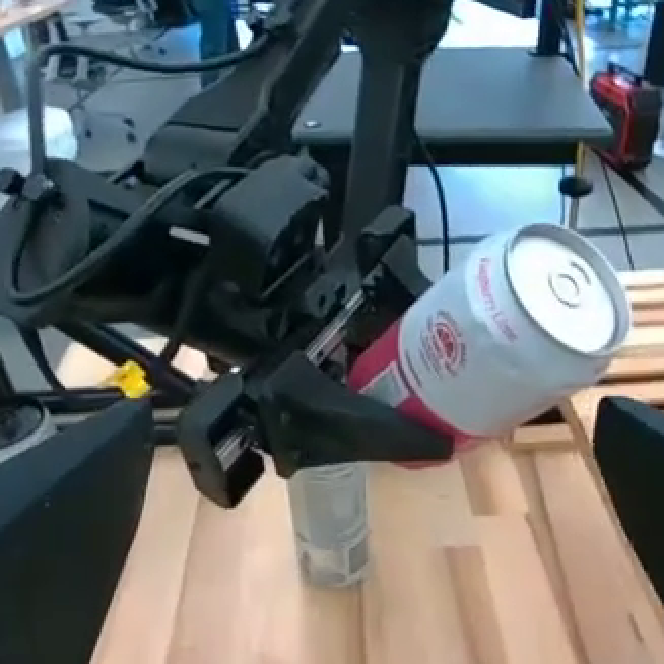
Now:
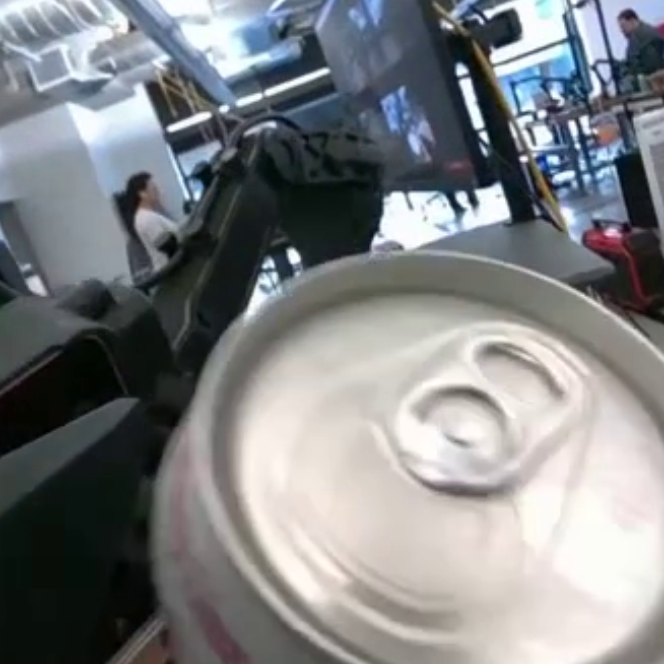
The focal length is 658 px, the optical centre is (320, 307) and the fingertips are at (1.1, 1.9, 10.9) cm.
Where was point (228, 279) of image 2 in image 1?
[300, 70]
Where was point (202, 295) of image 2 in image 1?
[276, 83]
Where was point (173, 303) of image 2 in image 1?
[249, 83]
